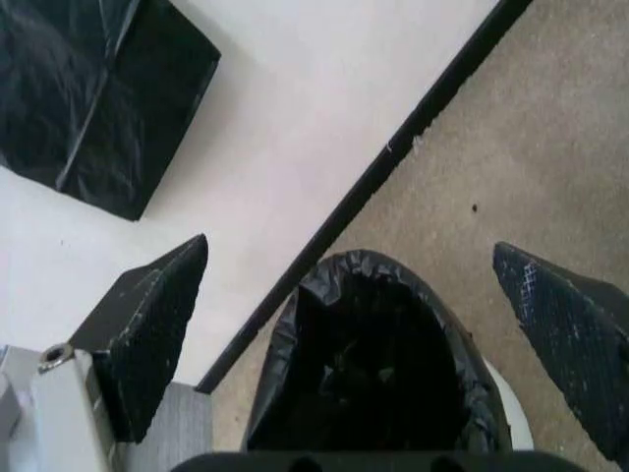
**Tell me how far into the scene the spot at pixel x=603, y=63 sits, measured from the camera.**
Roughly 48.0 centimetres.

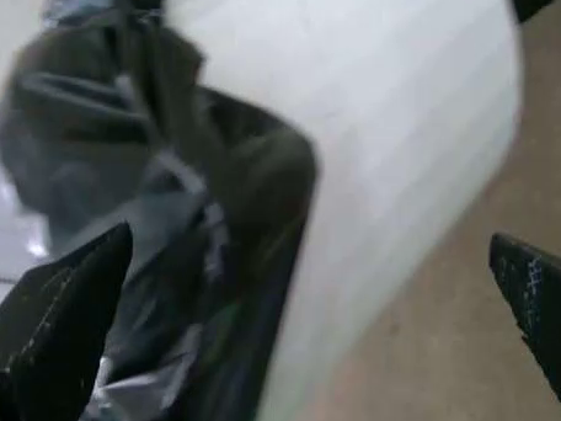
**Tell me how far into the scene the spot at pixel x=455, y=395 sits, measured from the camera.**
Roughly 60.1 centimetres.

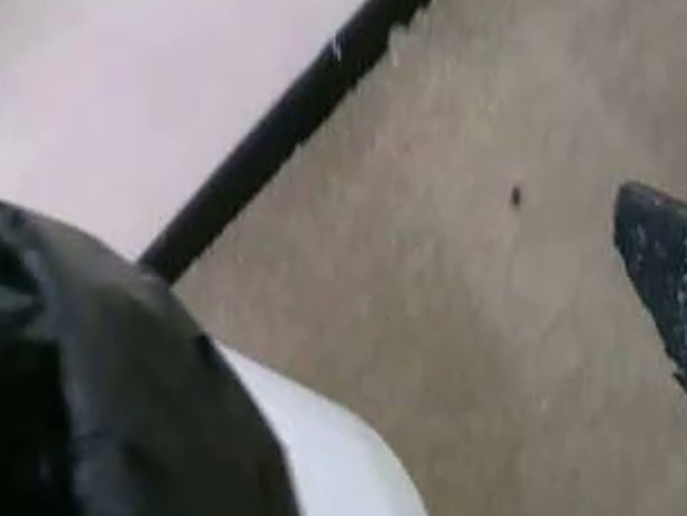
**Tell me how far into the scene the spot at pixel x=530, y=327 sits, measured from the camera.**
Roughly 59.0 centimetres.

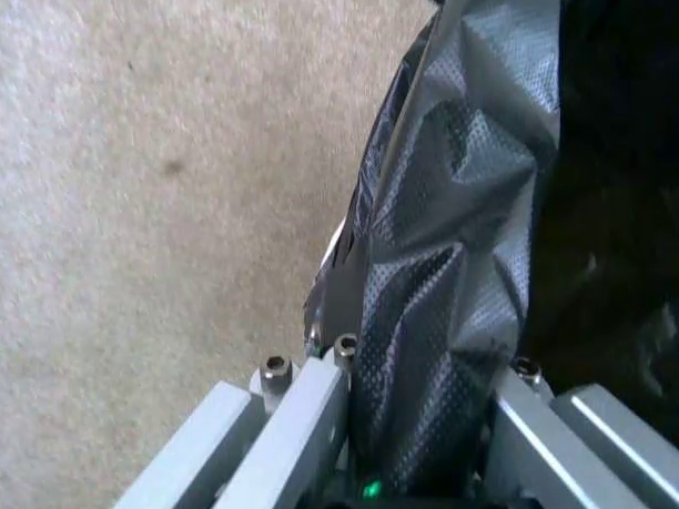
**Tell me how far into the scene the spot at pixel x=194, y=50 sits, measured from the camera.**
Roughly 39.8 centimetres.

